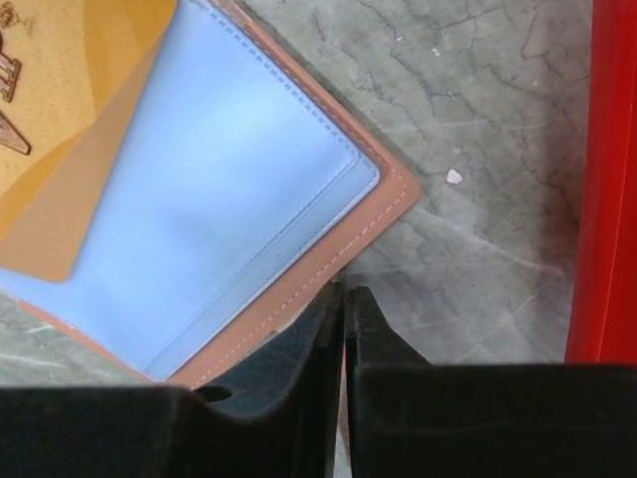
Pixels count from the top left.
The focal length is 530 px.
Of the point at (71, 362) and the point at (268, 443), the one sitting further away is the point at (71, 362).
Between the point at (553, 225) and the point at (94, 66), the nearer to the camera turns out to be the point at (94, 66).
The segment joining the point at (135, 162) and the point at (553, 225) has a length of 0.111 m.
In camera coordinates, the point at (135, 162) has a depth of 0.131 m.
